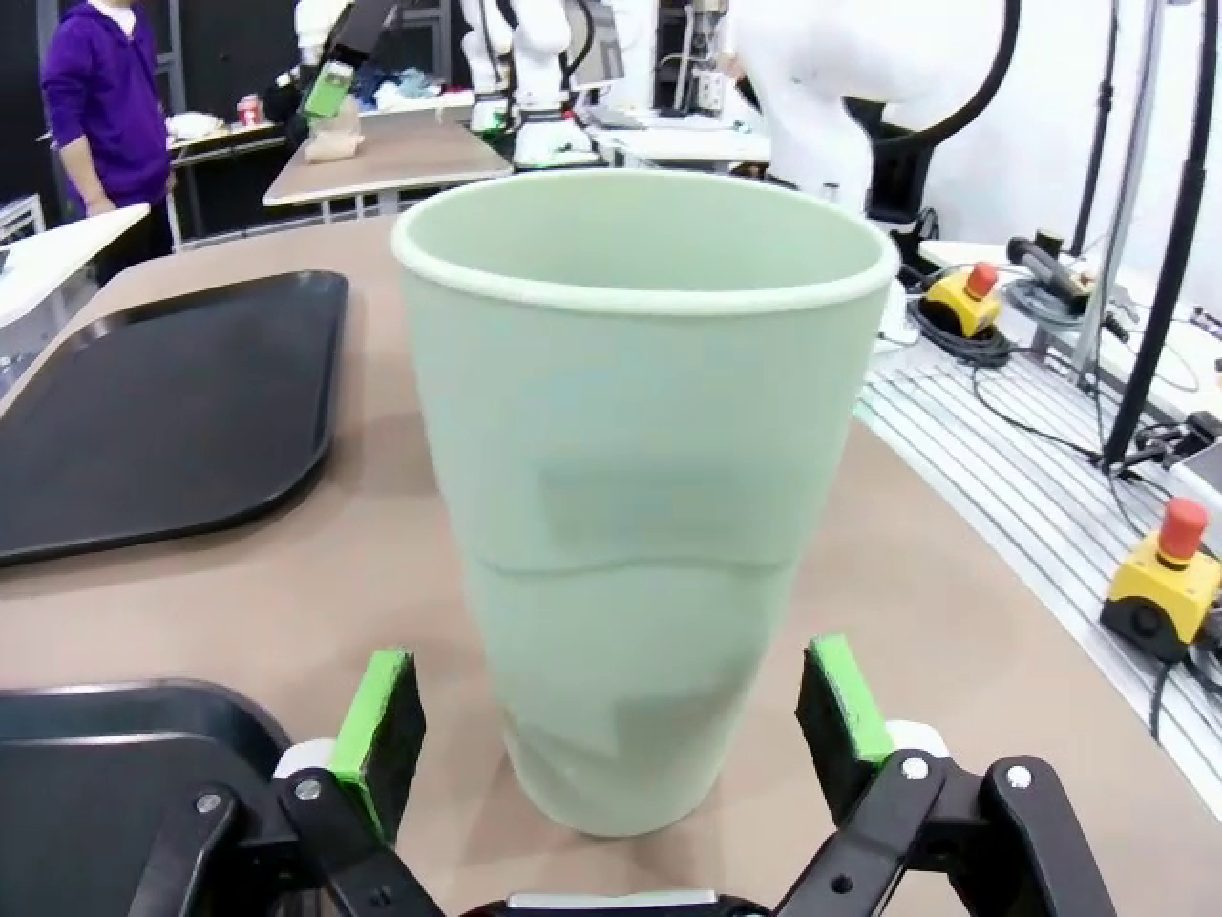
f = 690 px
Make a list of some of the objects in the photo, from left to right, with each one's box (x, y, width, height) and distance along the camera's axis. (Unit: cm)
black tray: [0, 271, 348, 294]; 36.5 cm
black tray: [0, 682, 288, 235]; 16.8 cm
red can: [237, 94, 25, 32]; 295.3 cm
light green cup: [393, 170, 504, 667]; 8.5 cm

